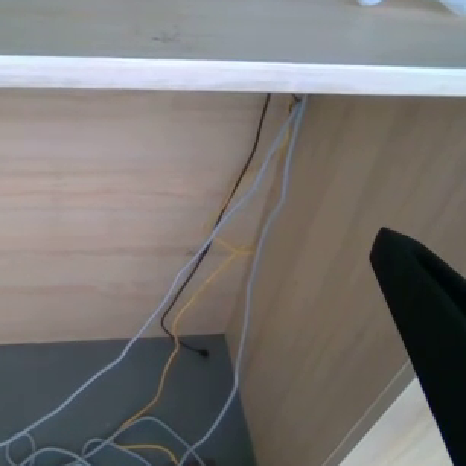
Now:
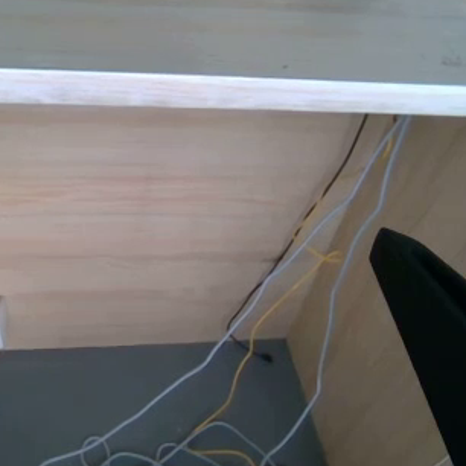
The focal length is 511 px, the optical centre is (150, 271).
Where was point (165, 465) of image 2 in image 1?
[89, 460]
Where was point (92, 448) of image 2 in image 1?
[11, 442]
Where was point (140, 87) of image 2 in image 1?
out of view
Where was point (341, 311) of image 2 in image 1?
[262, 304]
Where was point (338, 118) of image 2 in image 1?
[242, 103]
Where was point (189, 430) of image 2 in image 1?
[117, 425]
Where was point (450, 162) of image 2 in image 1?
[335, 149]
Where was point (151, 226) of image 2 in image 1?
[66, 219]
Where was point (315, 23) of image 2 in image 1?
out of view
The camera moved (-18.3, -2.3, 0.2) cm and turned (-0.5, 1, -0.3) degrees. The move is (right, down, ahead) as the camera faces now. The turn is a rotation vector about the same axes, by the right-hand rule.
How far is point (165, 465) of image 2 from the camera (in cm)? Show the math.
In image 1: (89, 460)
Lens distortion: small
With the camera's turn undone = (89, 460) rotated by (0.5, -1, 0.3) degrees = (79, 455)
Shift in x = 79 - 165 = -86 px
Pixels from centre = 79 - 150 = -71 px
Depth = (focal length · move right - pixels from centre · move ahead) / shift = (511 · (-18.3) - (-71) · 0.2) / (-86) = (-9351.3 - (-14.2)) / (-86) = -9337.1 / (-86) = 108.6 cm
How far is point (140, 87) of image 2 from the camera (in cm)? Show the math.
In image 1: out of view, so can't triangulate
Estimated depth ≈ 26.7 cm
